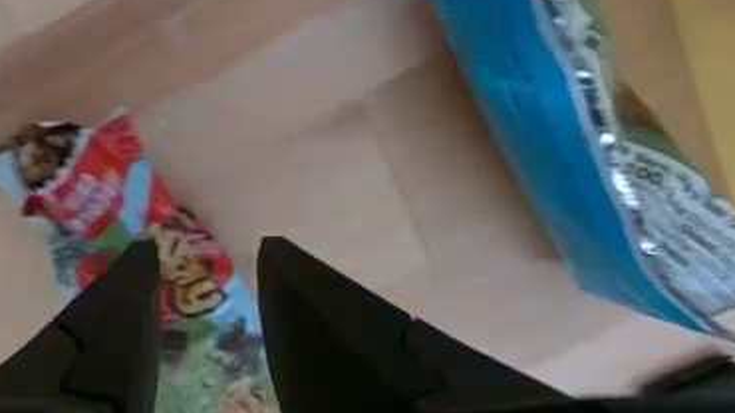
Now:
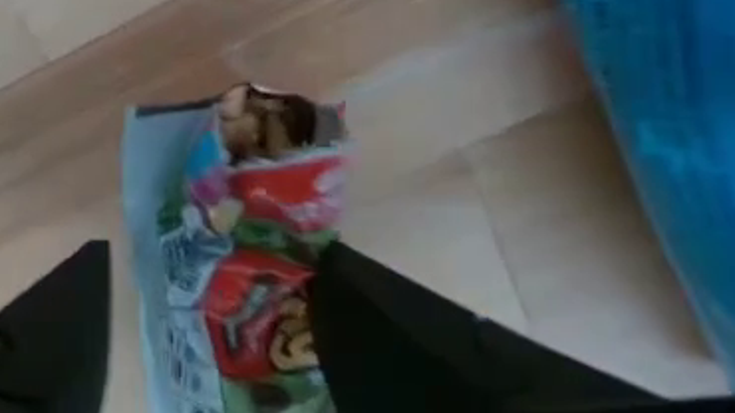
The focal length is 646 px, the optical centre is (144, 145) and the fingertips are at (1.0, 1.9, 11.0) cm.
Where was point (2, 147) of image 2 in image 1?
out of view
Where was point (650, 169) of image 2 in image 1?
[496, 110]
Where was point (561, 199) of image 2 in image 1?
[434, 135]
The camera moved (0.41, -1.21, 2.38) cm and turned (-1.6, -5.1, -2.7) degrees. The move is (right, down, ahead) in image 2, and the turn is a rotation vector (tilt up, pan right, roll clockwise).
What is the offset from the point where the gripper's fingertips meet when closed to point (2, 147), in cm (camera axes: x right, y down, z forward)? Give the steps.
In image 1: out of view, so can't triangulate
Estimated depth: about 11.2 cm
Right of the camera = (x - centre x) * depth / focal length = (2 - 144) * 11.2 / 646 = -2.5 cm
Down from the camera = (y - centre y) * depth / focal length = (147 - 145) * 11.2 / 646 = 0.0 cm
Offset = (right, down, depth) - fingertips = (-2.5, 0.0, 11.2) - (1.0, 1.9, 11.0) = (-3.5, -1.9, 0.2) cm
Would closing now pinch that exact spot? maybe
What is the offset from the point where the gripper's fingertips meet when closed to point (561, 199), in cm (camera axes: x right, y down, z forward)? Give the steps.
In image 1: (434, 135)
Lens distortion: small
With the camera's turn undone = (434, 135) rotated by (1.6, 5.1, 2.7) degrees = (507, 132)
Shift in y = 132 - 199 = -67 px
Pixels from centre = 132 - 145 = -13 px
Depth = (focal length * move down - pixels from centre * move ahead) / shift = (646 * (-1.21) - (-13) * 2.38) / (-67) = (-781.66 - (-30.94)) / (-67) = -750.72 / (-67) = 11.2 cm
Right of the camera = (x - centre x) * depth / focal length = (561 - 144) * 11.2 / 646 = 7.2 cm
Down from the camera = (y - centre y) * depth / focal length = (199 - 145) * 11.2 / 646 = 0.9 cm
Offset = (right, down, depth) - fingertips = (7.2, 0.9, 11.2) - (1.0, 1.9, 11.0) = (6.2, -1.0, 0.2) cm
Would closing now pinch that exact spot? no
